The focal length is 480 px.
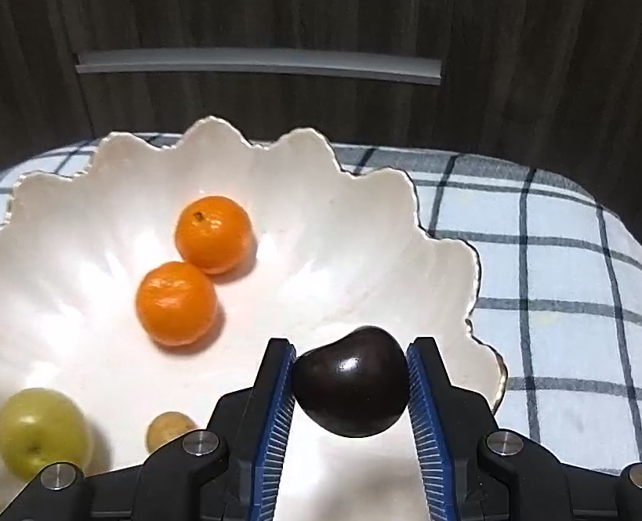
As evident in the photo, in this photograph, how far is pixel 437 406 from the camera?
0.087 metres

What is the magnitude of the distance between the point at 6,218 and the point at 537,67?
0.622m

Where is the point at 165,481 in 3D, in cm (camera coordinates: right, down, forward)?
(-2.4, 3.4, 6.6)

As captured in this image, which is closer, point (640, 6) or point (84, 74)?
point (640, 6)

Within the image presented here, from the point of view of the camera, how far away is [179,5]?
0.584 metres

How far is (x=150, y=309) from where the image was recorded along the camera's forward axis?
231 mm

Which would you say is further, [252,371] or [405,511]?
[252,371]

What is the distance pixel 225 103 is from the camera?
692mm

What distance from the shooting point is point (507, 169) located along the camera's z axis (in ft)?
1.117

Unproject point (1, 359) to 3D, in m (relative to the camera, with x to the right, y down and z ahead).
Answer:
(-0.174, 0.057, 0.219)

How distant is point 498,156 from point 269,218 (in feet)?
1.696

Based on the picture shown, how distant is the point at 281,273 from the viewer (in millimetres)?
279

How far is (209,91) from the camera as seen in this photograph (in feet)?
2.228

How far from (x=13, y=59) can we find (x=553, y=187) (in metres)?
0.849

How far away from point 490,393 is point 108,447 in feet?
0.576

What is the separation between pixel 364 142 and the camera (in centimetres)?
70.7

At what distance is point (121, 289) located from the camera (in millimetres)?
275

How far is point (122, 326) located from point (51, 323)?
4.5cm

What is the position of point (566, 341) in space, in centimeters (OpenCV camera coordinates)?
(13.6, 4.8, 24.4)

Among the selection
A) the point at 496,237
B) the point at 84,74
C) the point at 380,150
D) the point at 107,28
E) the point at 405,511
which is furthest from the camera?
the point at 84,74

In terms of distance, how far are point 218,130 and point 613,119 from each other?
0.596 m

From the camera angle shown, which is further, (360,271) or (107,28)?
(107,28)

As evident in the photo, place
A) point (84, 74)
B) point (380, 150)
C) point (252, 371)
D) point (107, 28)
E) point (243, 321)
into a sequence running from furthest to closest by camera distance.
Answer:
point (84, 74), point (107, 28), point (380, 150), point (243, 321), point (252, 371)
